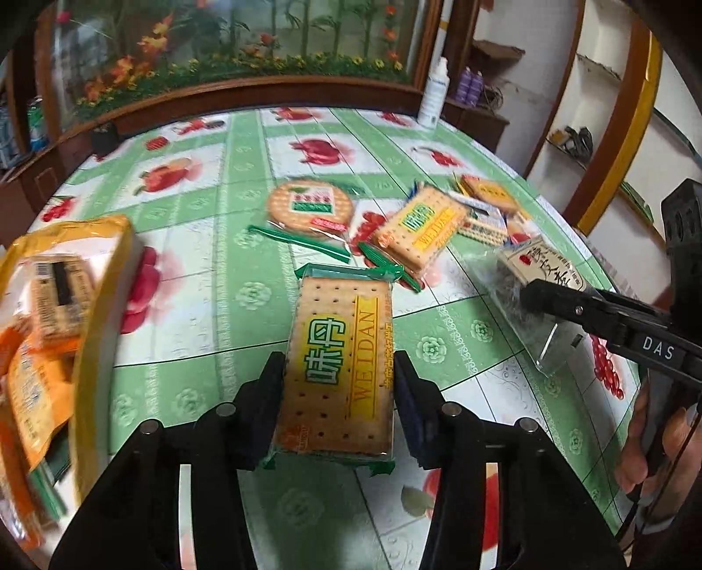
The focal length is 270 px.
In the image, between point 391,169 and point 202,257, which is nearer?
point 202,257

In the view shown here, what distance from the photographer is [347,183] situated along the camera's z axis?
28.1 cm

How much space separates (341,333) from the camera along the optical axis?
0.395ft

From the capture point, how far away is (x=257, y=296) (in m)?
0.178

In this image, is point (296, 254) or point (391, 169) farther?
point (391, 169)

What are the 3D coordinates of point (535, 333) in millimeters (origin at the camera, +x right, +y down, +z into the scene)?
(133, 31, 144)

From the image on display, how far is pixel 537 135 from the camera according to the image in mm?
1019

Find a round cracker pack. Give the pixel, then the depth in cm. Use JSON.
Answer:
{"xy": [309, 206], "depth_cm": 21.7}

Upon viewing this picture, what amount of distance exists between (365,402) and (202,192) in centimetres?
26.0

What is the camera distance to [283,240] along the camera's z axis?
0.700 feet

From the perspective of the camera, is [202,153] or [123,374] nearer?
[123,374]

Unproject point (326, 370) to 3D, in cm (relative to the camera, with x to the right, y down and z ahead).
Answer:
(-0.5, 3.4, 11.0)

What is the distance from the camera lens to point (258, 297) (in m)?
0.177

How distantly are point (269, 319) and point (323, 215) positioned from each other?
0.096m

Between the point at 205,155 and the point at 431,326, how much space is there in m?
0.347

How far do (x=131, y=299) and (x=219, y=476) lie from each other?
17.1 centimetres

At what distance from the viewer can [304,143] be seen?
348 mm

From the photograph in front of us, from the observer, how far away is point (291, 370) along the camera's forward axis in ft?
0.360

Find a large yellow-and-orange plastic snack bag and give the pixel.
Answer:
(65, 315)
